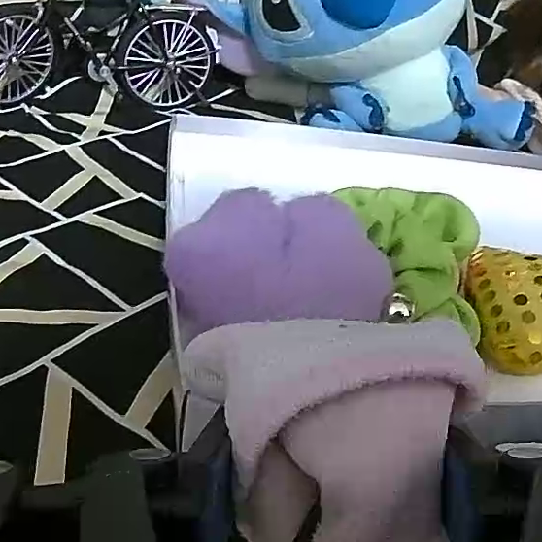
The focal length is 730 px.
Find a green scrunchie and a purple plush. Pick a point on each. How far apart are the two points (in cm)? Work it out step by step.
Green scrunchie: pixel (424, 233), depth ≈ 28.9 cm
Purple plush: pixel (257, 259), depth ≈ 25.3 cm
Difference across the image ≈ 6.3 cm
Depth difference = 28.9 − 25.3 = 3.6 cm
Total distance = √(difference across the image² + depth difference²) = √(6.3² + 3.6²) = 7.3 cm
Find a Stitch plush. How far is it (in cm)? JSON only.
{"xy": [349, 5], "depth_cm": 42.2}
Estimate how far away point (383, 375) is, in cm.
12.7
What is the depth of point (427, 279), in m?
0.285
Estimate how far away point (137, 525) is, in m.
0.077
